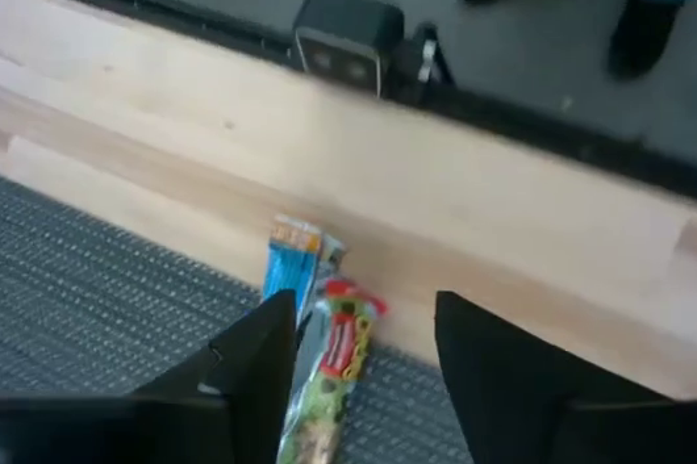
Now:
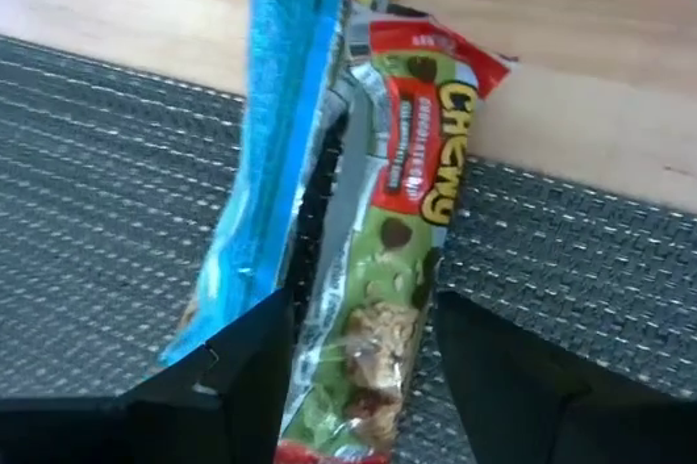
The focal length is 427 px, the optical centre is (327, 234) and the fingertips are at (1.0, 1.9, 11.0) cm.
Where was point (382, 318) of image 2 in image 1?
[317, 428]
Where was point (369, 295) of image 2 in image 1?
[313, 414]
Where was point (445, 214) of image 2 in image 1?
[353, 378]
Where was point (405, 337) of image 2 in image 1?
[330, 438]
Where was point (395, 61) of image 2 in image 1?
[336, 303]
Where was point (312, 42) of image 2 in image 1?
[298, 283]
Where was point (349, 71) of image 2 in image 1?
[314, 301]
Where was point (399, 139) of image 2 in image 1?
[334, 342]
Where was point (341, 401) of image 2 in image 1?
out of view
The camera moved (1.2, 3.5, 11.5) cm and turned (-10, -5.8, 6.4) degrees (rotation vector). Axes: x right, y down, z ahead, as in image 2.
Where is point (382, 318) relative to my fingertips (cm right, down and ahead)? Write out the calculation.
Same point in image 1: (317, 428)
Lens distortion: small
With the camera's turn undone = (317, 428) rotated by (10, 5.8, -6.4) degrees = (376, 342)
Shift in y = 342 - 318 = 24 px
Pixels from centre = 342 - 234 = 108 px
Depth = (focal length * move down - pixels from centre * move ahead) / shift = (427 * 3.5 - 108 * 11.5) / 24 = (1494.5 - 1242) / 24 = 252.5 / 24 = 10.5 cm
Right of the camera = (x - centre x) * depth / focal length = (382 - 327) * 10.5 / 427 = 1.4 cm
Down from the camera = (y - centre y) * depth / focal length = (318 - 234) * 10.5 / 427 = 2.1 cm
Offset = (right, down, depth) - fingertips = (1.4, 2.1, 10.5) - (1.0, 1.9, 11.0) = (0.4, 0.2, -0.5) cm
Would closing now pinch that exact spot? yes
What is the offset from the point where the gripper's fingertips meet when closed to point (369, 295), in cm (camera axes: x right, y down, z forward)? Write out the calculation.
Same point in image 1: (313, 414)
Lens distortion: small
With the camera's turn undone = (313, 414) rotated by (10, 5.8, -6.4) degrees = (371, 330)
Shift in y = 330 - 295 = 35 px
Pixels from centre = 330 - 234 = 96 px
Depth = (focal length * move down - pixels from centre * move ahead) / shift = (427 * 3.5 - 96 * 11.5) / 35 = (1494.5 - 1104) / 35 = 390.5 / 35 = 11.2 cm
Right of the camera = (x - centre x) * depth / focal length = (369 - 327) * 11.2 / 427 = 1.1 cm
Down from the camera = (y - centre y) * depth / focal length = (295 - 234) * 11.2 / 427 = 1.6 cm
Offset = (right, down, depth) - fingertips = (1.1, 1.6, 11.2) - (1.0, 1.9, 11.0) = (0.1, -0.3, 0.2) cm
Would closing now pinch that exact spot? yes
